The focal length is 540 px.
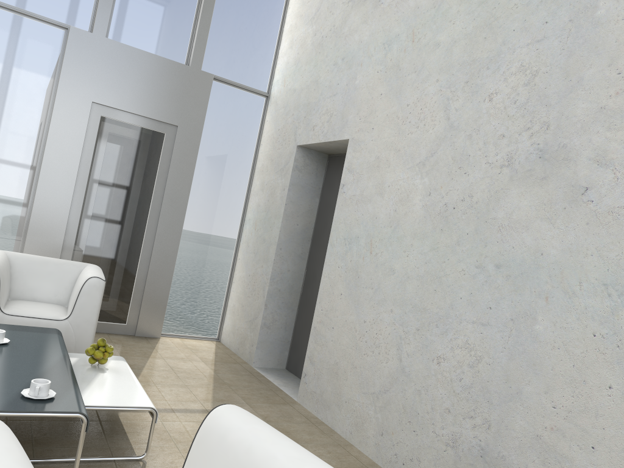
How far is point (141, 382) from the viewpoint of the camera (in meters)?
3.94

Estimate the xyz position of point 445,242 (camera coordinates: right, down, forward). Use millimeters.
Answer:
(772, 48, 3135)

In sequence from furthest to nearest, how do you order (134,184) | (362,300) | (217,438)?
1. (134,184)
2. (362,300)
3. (217,438)

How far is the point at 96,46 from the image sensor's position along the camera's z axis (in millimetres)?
4890

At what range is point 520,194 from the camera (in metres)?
2.73

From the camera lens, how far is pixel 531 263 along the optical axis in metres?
2.60

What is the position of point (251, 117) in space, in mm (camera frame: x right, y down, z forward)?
(-643, -1250, 5789)

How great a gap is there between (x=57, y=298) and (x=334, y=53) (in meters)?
3.06

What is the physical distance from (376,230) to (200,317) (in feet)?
8.88

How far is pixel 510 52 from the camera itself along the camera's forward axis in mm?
2965

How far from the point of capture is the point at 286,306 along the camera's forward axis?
5.14 meters

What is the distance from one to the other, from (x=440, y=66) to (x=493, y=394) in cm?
203

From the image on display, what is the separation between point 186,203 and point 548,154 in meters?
3.68

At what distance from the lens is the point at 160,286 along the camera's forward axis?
5359mm

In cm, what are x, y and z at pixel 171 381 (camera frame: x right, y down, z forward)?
(-107, 112, 410)

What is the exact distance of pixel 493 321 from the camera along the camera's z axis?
2734 mm

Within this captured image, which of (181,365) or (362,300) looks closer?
(362,300)

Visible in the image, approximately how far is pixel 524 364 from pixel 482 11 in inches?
80.8

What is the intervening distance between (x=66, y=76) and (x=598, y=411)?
4733 millimetres

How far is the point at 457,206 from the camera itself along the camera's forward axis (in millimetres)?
3098

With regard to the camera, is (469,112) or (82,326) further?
(82,326)

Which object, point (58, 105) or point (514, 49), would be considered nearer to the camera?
point (514, 49)

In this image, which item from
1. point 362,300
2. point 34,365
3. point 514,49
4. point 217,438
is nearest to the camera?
point 217,438
